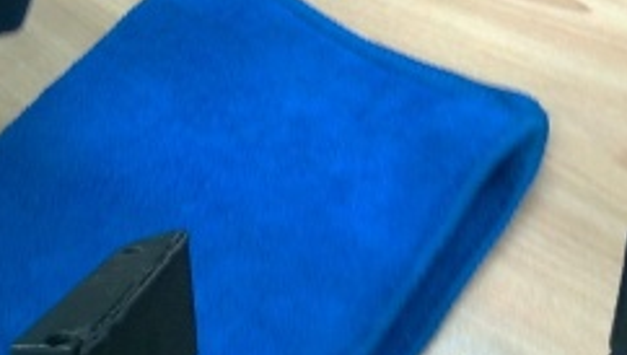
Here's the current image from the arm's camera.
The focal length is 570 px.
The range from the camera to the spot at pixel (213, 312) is 15.3 centimeters.
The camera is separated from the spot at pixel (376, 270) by 15.3 centimeters.
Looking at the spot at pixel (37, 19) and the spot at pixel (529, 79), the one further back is the spot at pixel (37, 19).
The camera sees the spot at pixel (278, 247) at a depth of 16.1 centimeters.
